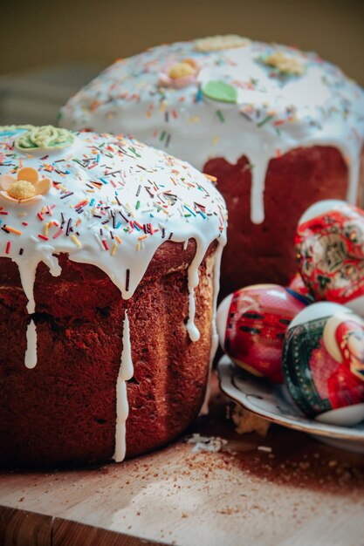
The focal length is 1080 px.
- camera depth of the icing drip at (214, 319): 52.4 cm.
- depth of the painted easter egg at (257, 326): 52.5 cm.
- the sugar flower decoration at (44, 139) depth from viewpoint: 49.2 cm.
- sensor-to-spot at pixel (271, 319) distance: 52.4 cm.
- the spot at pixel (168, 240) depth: 46.6 cm.
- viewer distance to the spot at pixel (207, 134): 57.8 cm.
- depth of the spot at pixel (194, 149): 57.7 cm.
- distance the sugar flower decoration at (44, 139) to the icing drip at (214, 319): 12.0 cm.
